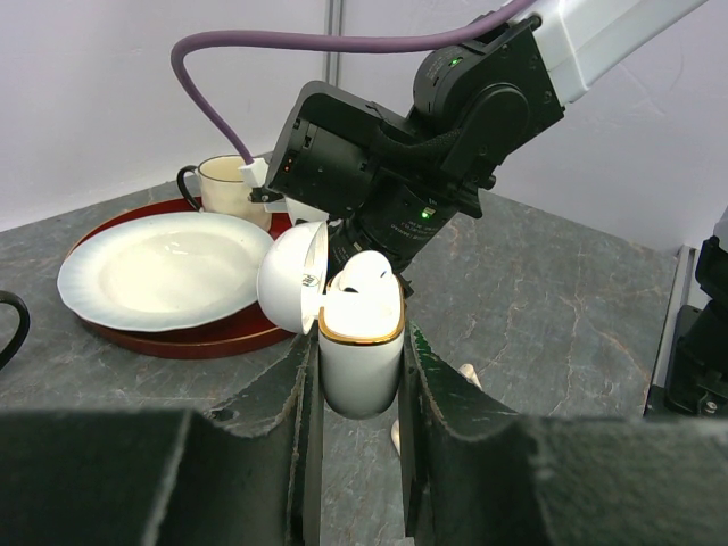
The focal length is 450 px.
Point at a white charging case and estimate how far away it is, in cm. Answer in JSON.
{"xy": [362, 321], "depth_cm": 11.2}
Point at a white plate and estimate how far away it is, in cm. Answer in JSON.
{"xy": [178, 270], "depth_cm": 48.1}
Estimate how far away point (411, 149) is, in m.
0.255
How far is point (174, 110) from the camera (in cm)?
70.0
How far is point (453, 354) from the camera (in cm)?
44.8
